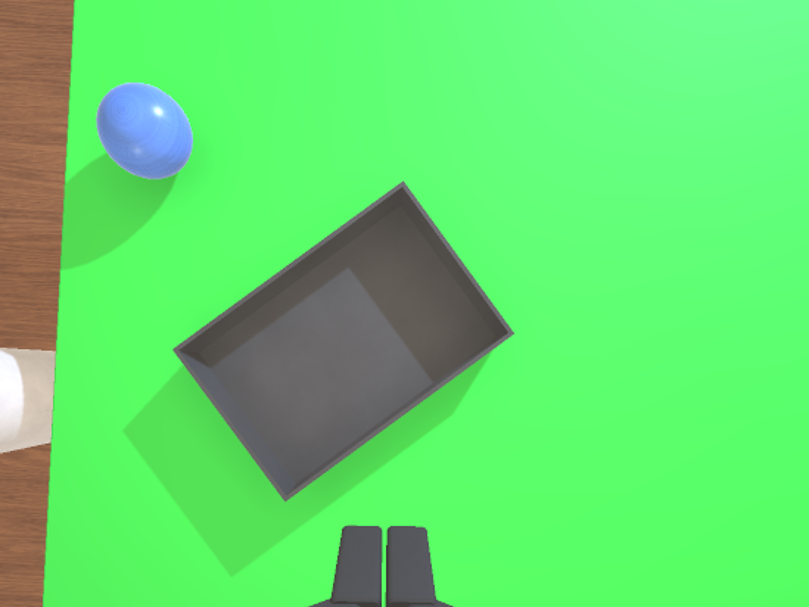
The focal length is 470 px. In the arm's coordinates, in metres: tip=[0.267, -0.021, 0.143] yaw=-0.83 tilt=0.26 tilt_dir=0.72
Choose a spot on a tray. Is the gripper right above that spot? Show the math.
Tray: at (344, 341)
Spot straight below the gripper: (383, 436)
Gap right in the image ≈ -0.029 m
Gap up in the image ≈ 0.069 m
Image right, in the arm's axes = (cos(yaw), sin(yaw)) = (cos(-0.83), sin(-0.83)) = (0.675, -0.738)
Image up, in the arm's axes = (-sin(yaw), cos(yaw)) = (0.738, 0.675)
Move = gap right * image right + gap up * image up = -0.029 * (0.675, -0.738) + 0.069 * (0.738, 0.675) = (0.031, 0.068) m
New position = tip + move = (0.267, -0.021) + (0.031, 0.068) = (0.298, 0.047) m
Length of the move = sqrt(0.031^2 + 0.068^2) = 0.075 m
Lined up (within 0.02 m)? 0.075 >= 0.02, so no
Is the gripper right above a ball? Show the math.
Ball: at (145, 130)
Spot straight below the gripper: (383, 436)
Gap right in the image ≈ -0.149 m
Gap up in the image ≈ 0.193 m
Image right, in the arm's axes = (cos(yaw), sin(yaw)) = (cos(-0.83), sin(-0.83)) = (0.675, -0.738)
Image up, in the arm's axes = (-sin(yaw), cos(yaw)) = (0.738, 0.675)
Move = gap right * image right + gap up * image up = -0.149 * (0.675, -0.738) + 0.193 * (0.738, 0.675) = (0.042, 0.240) m
New position = tip + move = (0.267, -0.021) + (0.042, 0.240) = (0.309, 0.219) m
Length of the move = sqrt(0.042^2 + 0.240^2) = 0.244 m
Lined up (within 0.02 m)? 0.244 >= 0.02, so no
